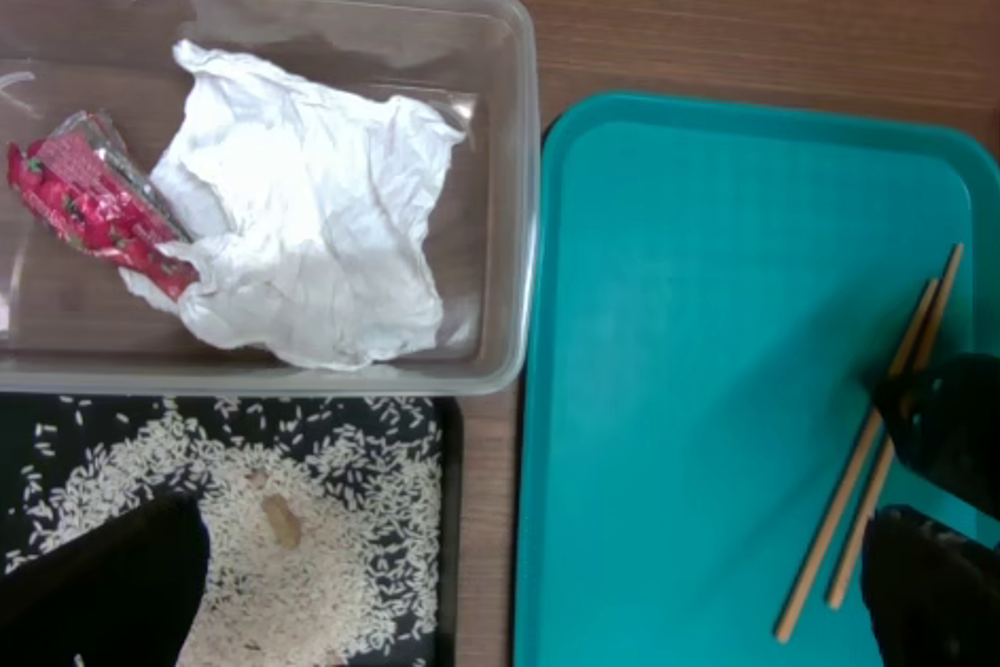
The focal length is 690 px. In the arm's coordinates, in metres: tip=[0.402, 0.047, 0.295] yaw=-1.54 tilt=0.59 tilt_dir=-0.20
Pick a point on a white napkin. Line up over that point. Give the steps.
White napkin: at (297, 176)
Going straight down, the gripper lands at: (456, 410)
Error right in the image: about -0.089 m
Error up in the image: about 0.126 m
Image right, in the arm's axes = (cos(yaw), sin(yaw)) = (cos(-1.54), sin(-1.54)) = (0.031, -1.000)
Image up, in the arm's axes = (-sin(yaw), cos(yaw)) = (1.000, 0.031)
Move = error right * image right + error up * image up = -0.089 * (0.031, -1.000) + 0.126 * (1.000, 0.031) = (0.123, 0.093) m
Target = tip + move = (0.402, 0.047) + (0.123, 0.093) = (0.525, 0.140) m
Length of the move = sqrt(0.123^2 + 0.093^2) = 0.154 m
Lined up before moving (within 0.02 m)? 0.154 >= 0.02, so no
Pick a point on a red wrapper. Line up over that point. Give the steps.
Red wrapper: at (77, 181)
Going straight down, the gripper lands at: (456, 410)
Error right in the image: about -0.194 m
Error up in the image: about 0.115 m
Image right, in the arm's axes = (cos(yaw), sin(yaw)) = (cos(-1.54), sin(-1.54)) = (0.031, -1.000)
Image up, in the arm's axes = (-sin(yaw), cos(yaw)) = (1.000, 0.031)
Move = error right * image right + error up * image up = -0.194 * (0.031, -1.000) + 0.115 * (1.000, 0.031) = (0.109, 0.198) m
Target = tip + move = (0.402, 0.047) + (0.109, 0.198) = (0.511, 0.245) m
Length of the move = sqrt(0.109^2 + 0.198^2) = 0.226 m
Lined up before moving (within 0.02 m)? 0.226 >= 0.02, so no
